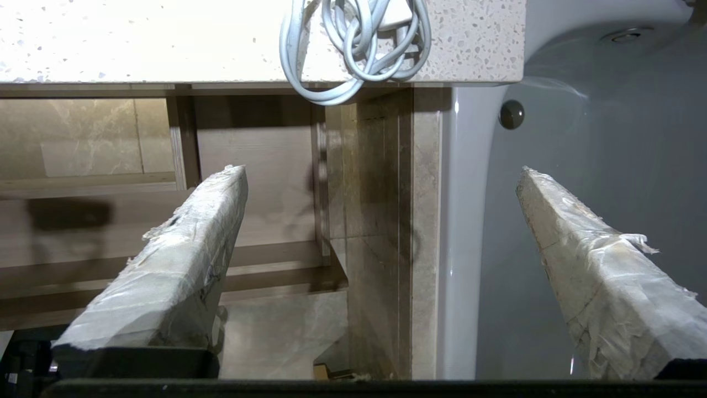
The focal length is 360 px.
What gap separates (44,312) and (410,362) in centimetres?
62.8

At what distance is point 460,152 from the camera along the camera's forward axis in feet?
1.79

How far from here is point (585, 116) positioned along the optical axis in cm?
92.5

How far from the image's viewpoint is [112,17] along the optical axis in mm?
215

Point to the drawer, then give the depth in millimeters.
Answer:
(265, 165), 807 millimeters

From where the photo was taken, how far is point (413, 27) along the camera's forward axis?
0.21m

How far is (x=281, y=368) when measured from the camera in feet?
3.77

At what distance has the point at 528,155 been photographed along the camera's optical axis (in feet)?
3.03

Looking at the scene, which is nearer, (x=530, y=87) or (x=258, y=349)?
(x=530, y=87)

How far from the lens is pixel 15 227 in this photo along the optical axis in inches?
27.93

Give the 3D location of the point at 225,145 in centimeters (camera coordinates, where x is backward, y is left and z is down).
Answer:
(-77.8, 28.4, -11.5)

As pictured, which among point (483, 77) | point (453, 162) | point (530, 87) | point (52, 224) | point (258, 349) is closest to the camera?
point (483, 77)

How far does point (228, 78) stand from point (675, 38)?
75.1cm

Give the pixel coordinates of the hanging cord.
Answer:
(353, 49)

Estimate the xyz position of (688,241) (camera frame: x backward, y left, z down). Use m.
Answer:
(-0.748, -0.708, 0.094)

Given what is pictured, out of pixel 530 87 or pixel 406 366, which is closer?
pixel 406 366

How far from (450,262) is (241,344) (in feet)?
2.67

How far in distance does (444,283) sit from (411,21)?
1.488 feet

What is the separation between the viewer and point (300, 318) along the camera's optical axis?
3.724ft
